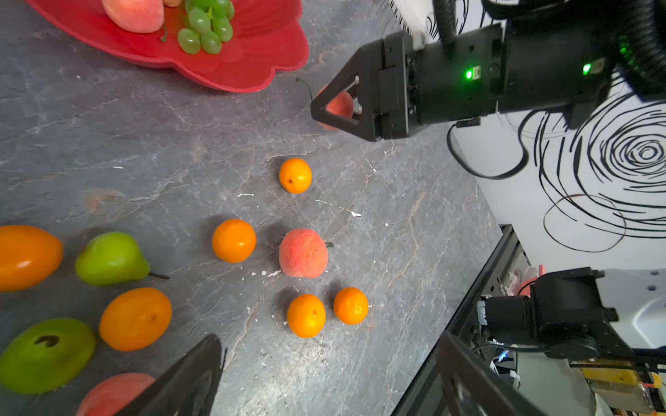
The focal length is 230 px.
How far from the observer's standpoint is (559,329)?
0.282m

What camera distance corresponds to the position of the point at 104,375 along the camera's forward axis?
138 millimetres

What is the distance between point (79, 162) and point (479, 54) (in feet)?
0.921

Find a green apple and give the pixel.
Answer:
(46,354)

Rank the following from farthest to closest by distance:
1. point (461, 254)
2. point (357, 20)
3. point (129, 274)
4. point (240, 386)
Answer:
point (357, 20) > point (461, 254) > point (240, 386) > point (129, 274)

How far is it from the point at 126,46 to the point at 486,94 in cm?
28.7

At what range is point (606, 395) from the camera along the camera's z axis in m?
0.533

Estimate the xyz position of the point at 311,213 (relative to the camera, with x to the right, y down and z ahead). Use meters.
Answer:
(-0.020, 0.003, 0.257)

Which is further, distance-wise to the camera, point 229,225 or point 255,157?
point 255,157

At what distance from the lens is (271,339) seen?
195 millimetres

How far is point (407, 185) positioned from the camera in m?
0.379

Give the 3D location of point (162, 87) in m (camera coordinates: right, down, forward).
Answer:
(-0.149, -0.102, 0.207)

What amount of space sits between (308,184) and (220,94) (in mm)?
124

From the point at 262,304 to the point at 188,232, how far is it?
8.1 centimetres

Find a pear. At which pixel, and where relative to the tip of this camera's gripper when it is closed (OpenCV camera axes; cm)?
[111,259], offset (-12.6, -2.4, 3.9)

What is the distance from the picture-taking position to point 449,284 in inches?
14.23

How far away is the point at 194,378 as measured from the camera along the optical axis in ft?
0.250

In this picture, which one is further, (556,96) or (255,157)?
(255,157)

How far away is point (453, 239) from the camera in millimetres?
410
